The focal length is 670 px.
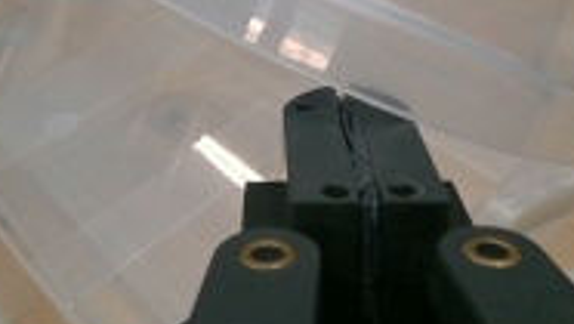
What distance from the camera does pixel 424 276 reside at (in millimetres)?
80

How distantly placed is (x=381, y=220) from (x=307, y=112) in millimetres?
31

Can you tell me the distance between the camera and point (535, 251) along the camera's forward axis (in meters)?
0.071

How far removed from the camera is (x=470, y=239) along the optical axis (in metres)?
0.073

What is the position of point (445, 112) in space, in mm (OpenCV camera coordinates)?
(22, -7, 93)

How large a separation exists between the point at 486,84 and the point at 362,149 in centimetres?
1.9

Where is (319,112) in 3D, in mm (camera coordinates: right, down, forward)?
(5, -8, 107)

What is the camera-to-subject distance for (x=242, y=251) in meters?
0.072

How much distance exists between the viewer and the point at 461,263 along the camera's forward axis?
70 millimetres

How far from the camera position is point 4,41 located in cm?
34.2

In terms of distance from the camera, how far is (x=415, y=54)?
95 millimetres

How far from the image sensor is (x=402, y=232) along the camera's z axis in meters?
0.081

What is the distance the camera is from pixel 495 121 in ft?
0.296

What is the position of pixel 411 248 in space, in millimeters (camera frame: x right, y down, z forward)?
(15, 10, 81)
